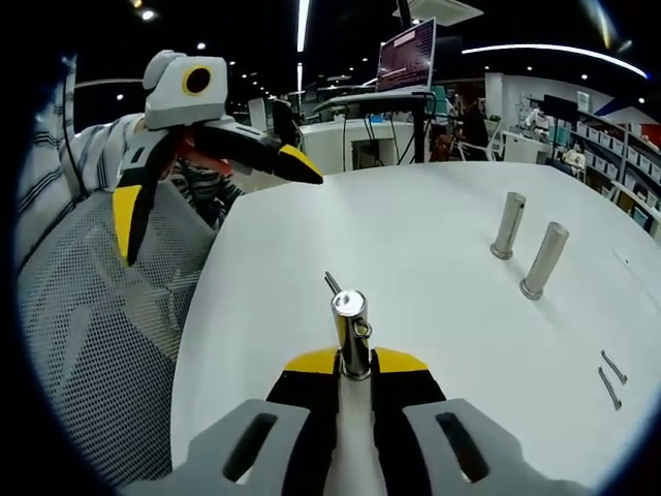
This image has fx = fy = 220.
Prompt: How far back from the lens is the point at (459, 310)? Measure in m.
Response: Around 0.141 m.

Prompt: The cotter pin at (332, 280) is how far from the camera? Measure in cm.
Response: Around 17.7 cm.

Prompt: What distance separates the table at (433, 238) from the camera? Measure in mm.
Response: Around 218 mm.

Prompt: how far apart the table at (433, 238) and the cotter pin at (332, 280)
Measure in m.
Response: Around 0.118 m.

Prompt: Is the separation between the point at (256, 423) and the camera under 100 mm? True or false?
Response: True.

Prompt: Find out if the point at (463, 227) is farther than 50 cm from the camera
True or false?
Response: False.

